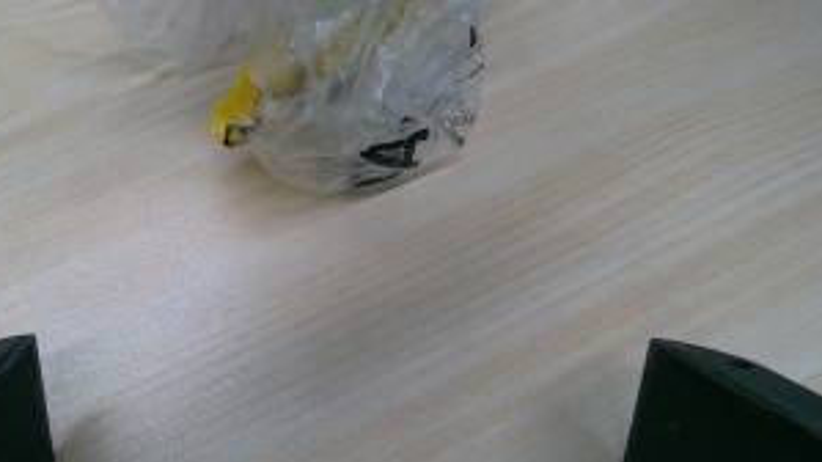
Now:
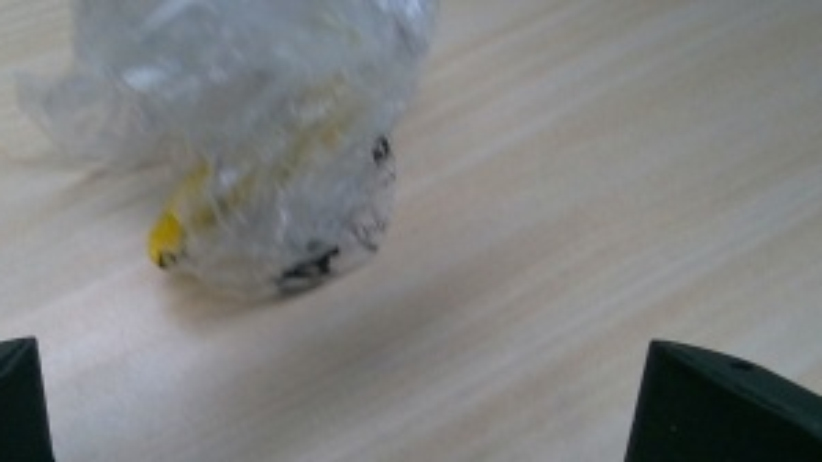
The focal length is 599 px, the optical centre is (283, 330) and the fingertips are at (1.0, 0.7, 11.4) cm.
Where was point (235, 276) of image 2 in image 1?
[312, 156]
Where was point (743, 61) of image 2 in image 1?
out of view
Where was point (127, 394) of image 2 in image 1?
[181, 294]
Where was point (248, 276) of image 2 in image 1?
[330, 154]
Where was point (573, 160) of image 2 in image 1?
[678, 60]
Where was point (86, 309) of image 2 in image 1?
[137, 203]
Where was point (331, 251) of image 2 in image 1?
[420, 133]
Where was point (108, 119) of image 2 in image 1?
[181, 5]
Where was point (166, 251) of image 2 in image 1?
[236, 125]
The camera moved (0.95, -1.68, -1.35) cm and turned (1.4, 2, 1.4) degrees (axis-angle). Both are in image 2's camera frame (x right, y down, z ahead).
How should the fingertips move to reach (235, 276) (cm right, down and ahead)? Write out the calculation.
In image 1: (312, 156)
Lens distortion: small
Without the rotation = (312, 156) rotated by (-1.4, -2, -1.4) degrees = (287, 172)
Shift in y = 172 − 276 = -104 px
Pixels from centre = 172 − 330 = -158 px
Depth = (focal length × move down − pixels from centre × move ahead) ÷ shift = (599 × (-1.68) − (-158) × (-1.35)) ÷ (-104) = (-1006.32 − 213.3) ÷ (-104) = -1219.62 ÷ (-104) = 11.7 cm
Right of the camera = (x − centre x) × depth ÷ focal length = (235 − 283) × 11.7 ÷ 599 = -0.9 cm
Down from the camera = (y − centre y) × depth ÷ focal length = (276 − 330) × 11.7 ÷ 599 = -1.1 cm
Offset = (right, down, depth) − fingertips = (-0.9, -1.1, 11.7) − (1.0, 0.7, 11.4) = (-1.9, -1.8, 0.3) cm
If I closed now, would that point be between the fingertips? maybe
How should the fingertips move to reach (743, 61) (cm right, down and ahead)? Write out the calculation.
In image 1: out of view, so can't triangulate
Estimated depth ≈ 17.2 cm
Right of the camera ≈ 13.4 cm
Down from the camera ≈ -7.8 cm
Offset = (right, down, depth) − fingertips = (13.4, -7.8, 17.2) − (1.0, 0.7, 11.4) = (12.4, -8.5, 5.8) cm
If I closed now, would that point be between the fingertips? no
